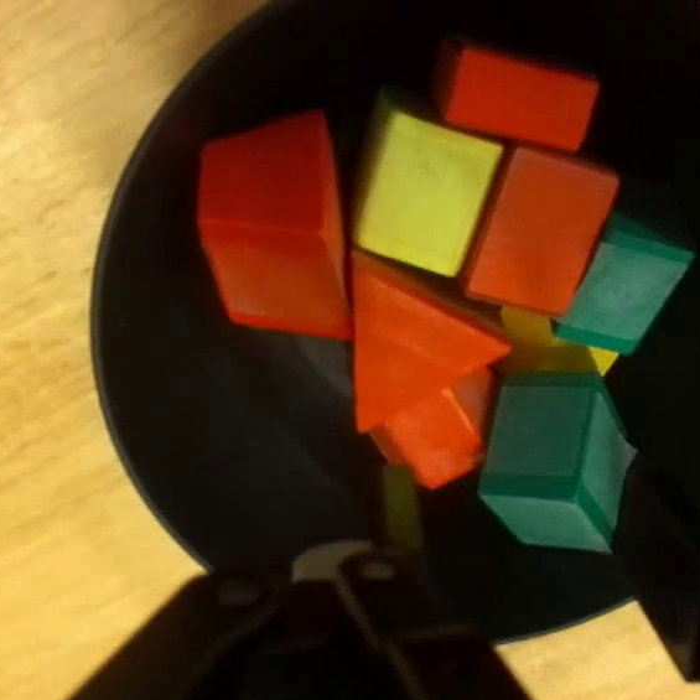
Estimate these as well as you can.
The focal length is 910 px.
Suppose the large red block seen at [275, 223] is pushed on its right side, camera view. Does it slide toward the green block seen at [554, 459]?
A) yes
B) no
B) no
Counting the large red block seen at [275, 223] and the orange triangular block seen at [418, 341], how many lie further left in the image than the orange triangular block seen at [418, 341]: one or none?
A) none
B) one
B) one
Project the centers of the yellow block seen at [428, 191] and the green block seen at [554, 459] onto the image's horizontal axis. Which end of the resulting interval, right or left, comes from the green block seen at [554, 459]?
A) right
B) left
A) right
